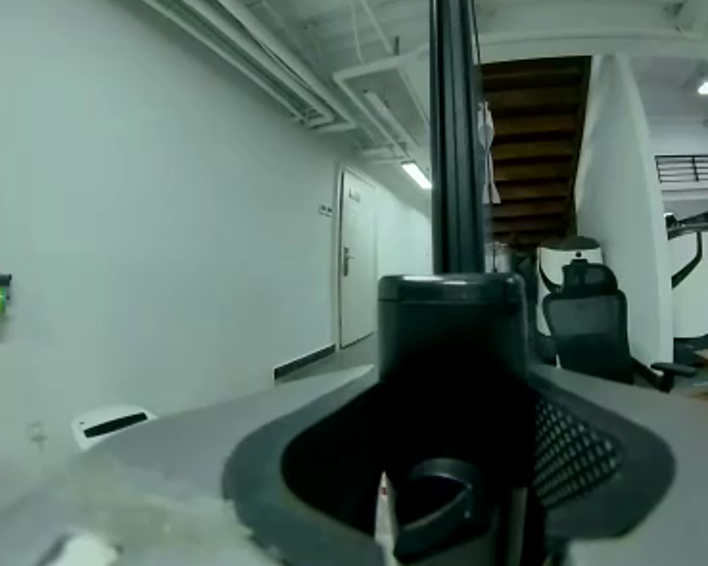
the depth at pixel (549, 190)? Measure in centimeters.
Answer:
251.4 centimeters
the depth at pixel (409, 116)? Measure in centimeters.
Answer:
275.4 centimeters
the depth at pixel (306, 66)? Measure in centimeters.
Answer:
182.9 centimeters
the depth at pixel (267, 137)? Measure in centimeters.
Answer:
238.2 centimeters
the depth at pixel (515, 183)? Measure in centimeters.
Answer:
264.2 centimeters
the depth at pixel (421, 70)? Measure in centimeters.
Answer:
175.1 centimeters
